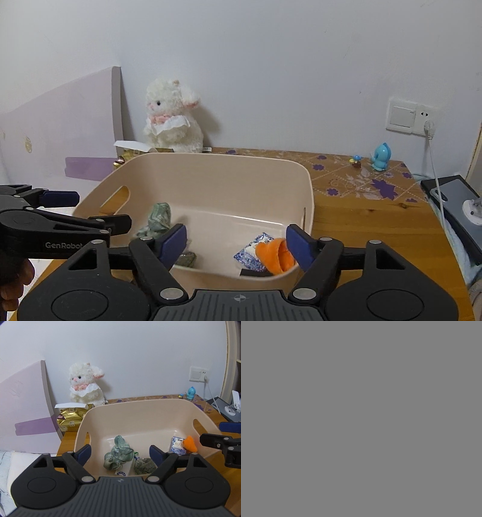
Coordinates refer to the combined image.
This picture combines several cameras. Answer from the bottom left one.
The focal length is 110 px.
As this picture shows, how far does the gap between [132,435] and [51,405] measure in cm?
43.6

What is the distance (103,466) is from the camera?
26.0 cm

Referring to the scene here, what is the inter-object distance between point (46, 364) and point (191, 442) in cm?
66.5

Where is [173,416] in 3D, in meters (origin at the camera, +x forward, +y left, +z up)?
(0.321, -0.161, 0.009)

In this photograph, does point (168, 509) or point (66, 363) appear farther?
point (66, 363)

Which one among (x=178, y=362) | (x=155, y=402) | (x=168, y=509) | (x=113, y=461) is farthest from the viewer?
(x=178, y=362)

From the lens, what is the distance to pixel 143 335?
40.2cm

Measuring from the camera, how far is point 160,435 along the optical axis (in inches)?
13.28

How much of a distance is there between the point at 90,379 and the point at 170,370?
405 mm

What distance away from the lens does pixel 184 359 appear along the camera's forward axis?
18.61 inches

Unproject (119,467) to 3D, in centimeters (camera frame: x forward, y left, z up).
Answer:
(24.2, 0.4, -11.1)

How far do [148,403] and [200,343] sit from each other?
555mm

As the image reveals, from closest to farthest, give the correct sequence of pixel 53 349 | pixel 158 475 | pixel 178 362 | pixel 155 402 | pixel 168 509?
pixel 168 509
pixel 158 475
pixel 155 402
pixel 53 349
pixel 178 362

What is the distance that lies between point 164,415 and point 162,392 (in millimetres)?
313

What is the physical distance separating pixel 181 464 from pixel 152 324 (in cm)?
56.2

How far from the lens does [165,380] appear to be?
540mm

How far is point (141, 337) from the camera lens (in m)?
0.407

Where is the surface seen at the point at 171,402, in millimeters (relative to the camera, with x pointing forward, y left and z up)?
(298, -146, 48)

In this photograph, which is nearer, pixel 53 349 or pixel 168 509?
pixel 168 509

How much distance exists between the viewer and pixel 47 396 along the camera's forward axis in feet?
1.501

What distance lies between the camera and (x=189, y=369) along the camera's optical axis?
0.506 meters

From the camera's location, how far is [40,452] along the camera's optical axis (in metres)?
0.586

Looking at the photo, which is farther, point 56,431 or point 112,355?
point 56,431
